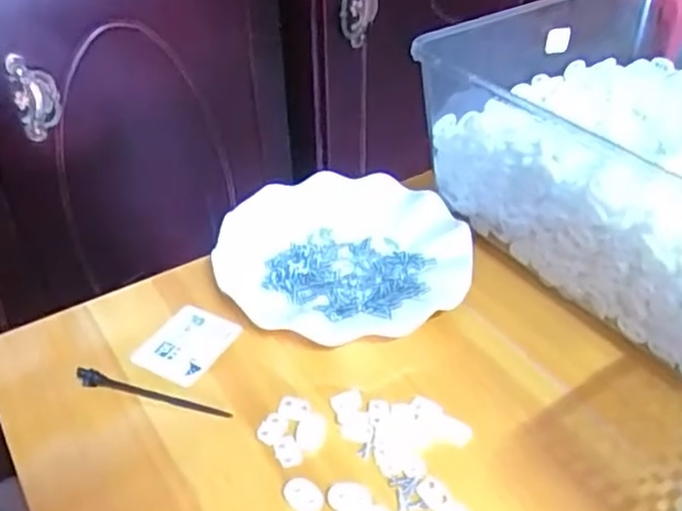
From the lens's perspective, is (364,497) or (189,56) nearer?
(364,497)

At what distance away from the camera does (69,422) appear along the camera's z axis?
0.871 metres

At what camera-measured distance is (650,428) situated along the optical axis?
40.0 centimetres

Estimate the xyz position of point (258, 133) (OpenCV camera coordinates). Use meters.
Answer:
(-0.101, -0.150, 0.834)

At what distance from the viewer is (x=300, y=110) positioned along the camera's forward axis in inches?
32.47

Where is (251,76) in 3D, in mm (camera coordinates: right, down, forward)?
(-102, -204, 775)

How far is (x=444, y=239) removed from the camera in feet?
1.689

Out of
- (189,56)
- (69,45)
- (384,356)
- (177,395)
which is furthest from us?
(189,56)

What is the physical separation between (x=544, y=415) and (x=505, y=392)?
2.7cm

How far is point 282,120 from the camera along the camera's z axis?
2.731ft

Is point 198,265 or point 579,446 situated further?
point 198,265

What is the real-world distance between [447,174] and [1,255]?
1.559 ft

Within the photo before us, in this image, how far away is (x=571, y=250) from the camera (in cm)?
44.5

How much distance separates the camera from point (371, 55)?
0.812 metres

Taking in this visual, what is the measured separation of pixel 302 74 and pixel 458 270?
406 mm

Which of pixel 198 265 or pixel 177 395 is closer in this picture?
pixel 177 395

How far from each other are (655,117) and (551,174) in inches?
5.91

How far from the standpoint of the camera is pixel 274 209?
53.8 cm

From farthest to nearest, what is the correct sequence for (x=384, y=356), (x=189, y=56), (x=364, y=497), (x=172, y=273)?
1. (x=189, y=56)
2. (x=172, y=273)
3. (x=384, y=356)
4. (x=364, y=497)

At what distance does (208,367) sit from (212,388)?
1.9cm

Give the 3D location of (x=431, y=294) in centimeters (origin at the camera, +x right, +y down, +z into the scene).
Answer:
(6.2, 2.7, 46.4)

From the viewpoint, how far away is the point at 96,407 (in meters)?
0.866

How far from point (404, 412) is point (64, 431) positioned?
0.624m
